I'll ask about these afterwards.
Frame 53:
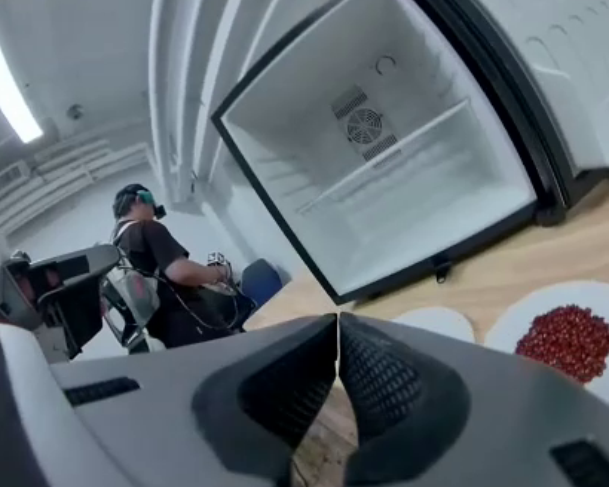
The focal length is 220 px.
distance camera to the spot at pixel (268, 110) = 429 millimeters.
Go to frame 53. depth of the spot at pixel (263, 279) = 2245 millimeters.
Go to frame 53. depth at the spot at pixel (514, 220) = 246 millimeters.
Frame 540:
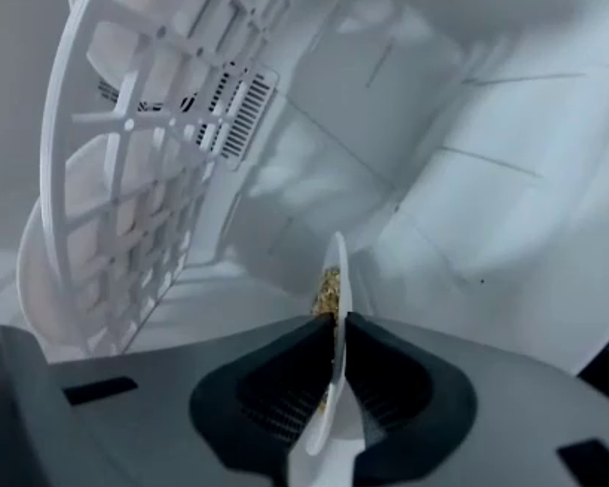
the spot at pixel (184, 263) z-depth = 252 millimeters.
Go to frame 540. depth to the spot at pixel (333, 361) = 110 millimeters.
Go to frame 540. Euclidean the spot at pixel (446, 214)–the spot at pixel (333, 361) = 111 millimeters.
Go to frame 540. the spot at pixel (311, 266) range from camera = 257 millimeters.
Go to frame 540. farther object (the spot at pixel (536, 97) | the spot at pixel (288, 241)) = The spot at pixel (288, 241).
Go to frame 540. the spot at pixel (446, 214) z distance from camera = 127 millimeters.
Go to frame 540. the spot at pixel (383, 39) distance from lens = 139 millimeters.
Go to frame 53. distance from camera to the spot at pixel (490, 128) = 225 millimeters.
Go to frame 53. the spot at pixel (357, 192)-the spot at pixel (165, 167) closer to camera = The spot at pixel (357, 192).
